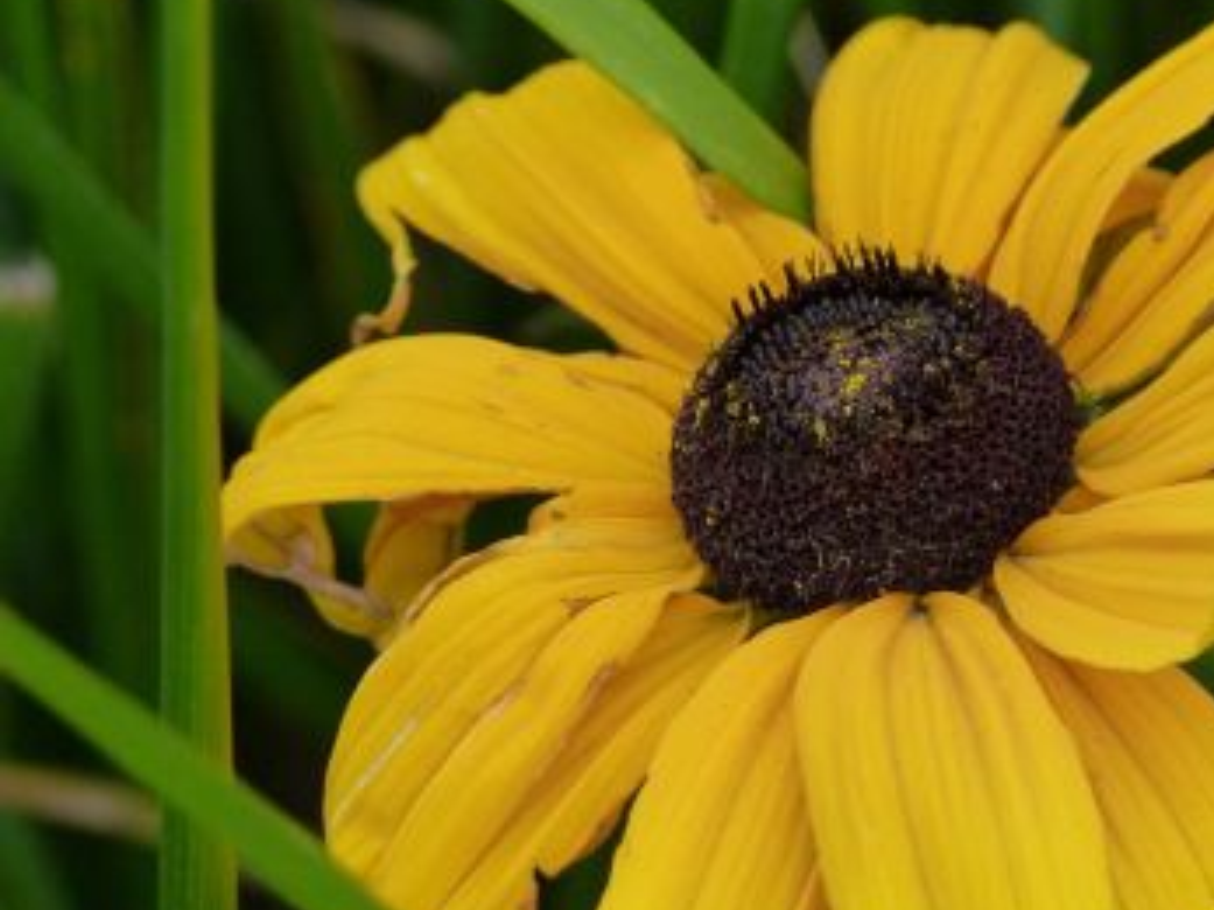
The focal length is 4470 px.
Q1. How wide do my fingers need to spread to hold the flower disc florets seen at [869, 435] in cm? A rough figure will do.
A1. 2 centimeters

